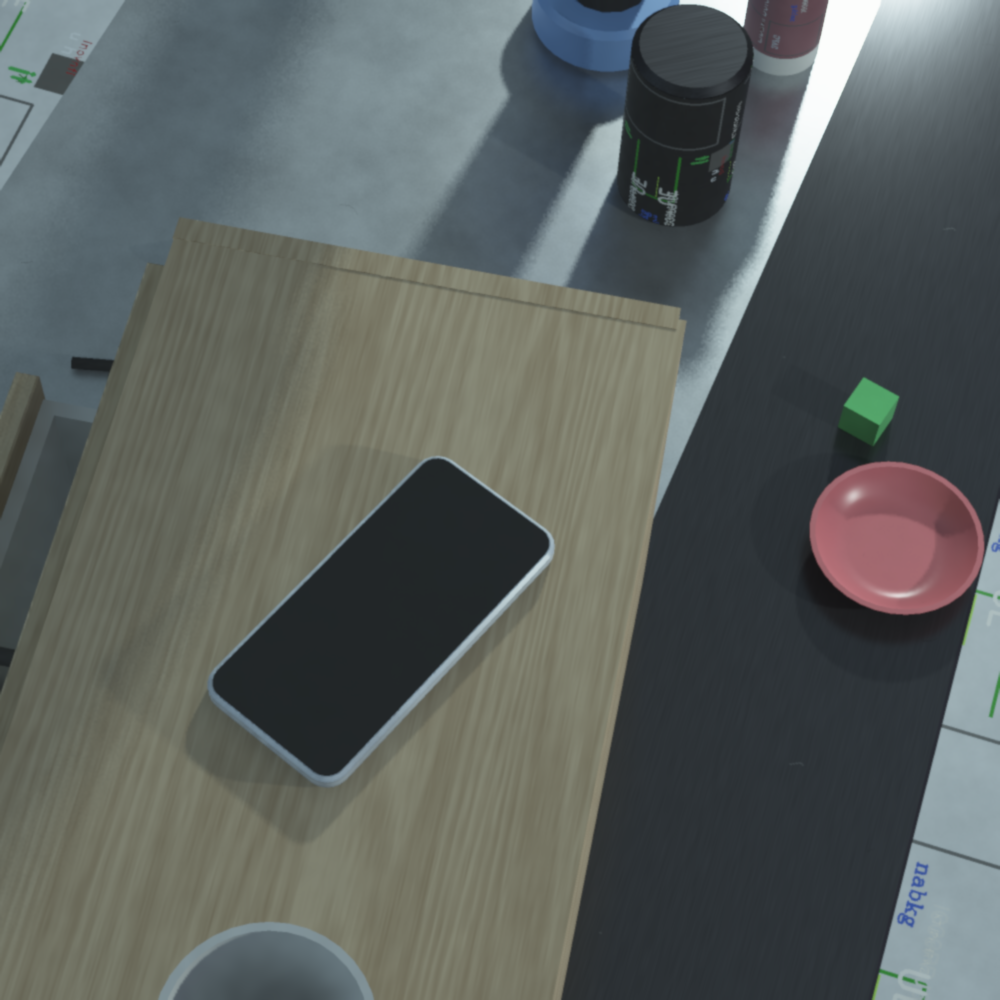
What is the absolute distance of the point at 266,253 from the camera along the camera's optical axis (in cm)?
104.7

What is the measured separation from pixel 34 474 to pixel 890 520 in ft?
1.47

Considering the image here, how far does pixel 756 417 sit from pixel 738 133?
15.9 cm

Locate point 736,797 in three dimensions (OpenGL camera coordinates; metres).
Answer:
(0.118, -0.149, -1.188)

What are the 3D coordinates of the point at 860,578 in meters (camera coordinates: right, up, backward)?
(0.190, -0.041, -1.248)

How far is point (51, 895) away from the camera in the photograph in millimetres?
897

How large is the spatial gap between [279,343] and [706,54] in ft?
1.19

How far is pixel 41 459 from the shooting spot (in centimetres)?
116.9

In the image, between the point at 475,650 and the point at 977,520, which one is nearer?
the point at 475,650

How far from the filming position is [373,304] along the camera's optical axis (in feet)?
3.40

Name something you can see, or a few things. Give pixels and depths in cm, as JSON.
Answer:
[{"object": "phone", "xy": [380, 620], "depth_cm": 95.0}, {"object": "cube", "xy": [868, 411], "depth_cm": 127.8}]

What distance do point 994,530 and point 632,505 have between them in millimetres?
1187

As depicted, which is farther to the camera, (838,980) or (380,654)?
(838,980)

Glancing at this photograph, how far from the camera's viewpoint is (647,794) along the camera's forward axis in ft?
3.90

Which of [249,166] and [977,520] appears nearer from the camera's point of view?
[977,520]

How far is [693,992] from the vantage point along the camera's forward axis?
44.78 inches

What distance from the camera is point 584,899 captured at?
1.16 m

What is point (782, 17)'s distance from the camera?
4.519 feet
